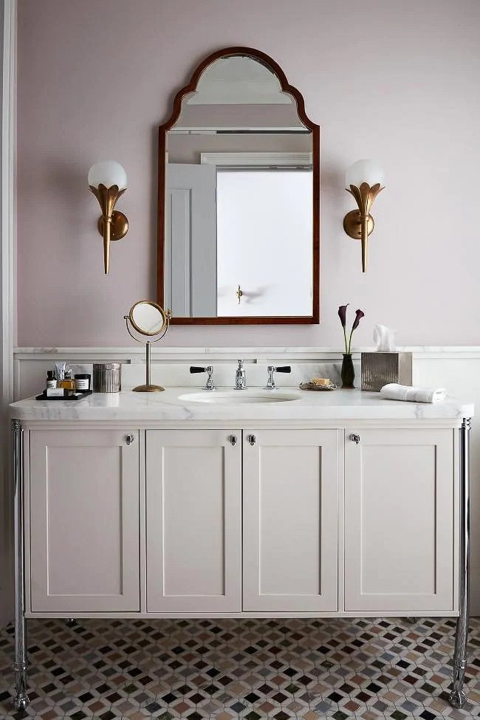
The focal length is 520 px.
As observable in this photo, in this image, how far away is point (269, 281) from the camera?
2.16 m

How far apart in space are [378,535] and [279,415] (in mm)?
491

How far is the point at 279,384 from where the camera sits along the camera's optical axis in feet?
7.02

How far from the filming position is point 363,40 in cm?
216

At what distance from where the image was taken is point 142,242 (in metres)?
2.16

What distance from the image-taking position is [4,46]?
2.05 m

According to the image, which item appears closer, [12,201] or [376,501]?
[376,501]

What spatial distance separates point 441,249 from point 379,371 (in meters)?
0.65

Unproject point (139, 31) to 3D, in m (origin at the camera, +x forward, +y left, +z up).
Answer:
(2.15, 0.42, 1.35)

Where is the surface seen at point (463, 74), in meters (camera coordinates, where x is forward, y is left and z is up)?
(2.16, -0.93, 1.18)

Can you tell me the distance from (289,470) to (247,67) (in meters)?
1.64

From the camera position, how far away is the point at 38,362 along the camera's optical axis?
2.16 metres

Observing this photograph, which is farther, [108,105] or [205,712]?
[108,105]

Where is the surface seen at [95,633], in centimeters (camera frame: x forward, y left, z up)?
(201, 56, -106)

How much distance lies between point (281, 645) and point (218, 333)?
47.8 inches

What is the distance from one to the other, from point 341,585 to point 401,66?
2.02 meters

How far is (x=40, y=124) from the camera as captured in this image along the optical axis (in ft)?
7.06

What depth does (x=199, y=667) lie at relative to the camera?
5.83 feet

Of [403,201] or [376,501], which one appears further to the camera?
[403,201]

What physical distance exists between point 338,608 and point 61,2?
8.28ft

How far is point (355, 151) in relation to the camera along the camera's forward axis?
2.16 metres
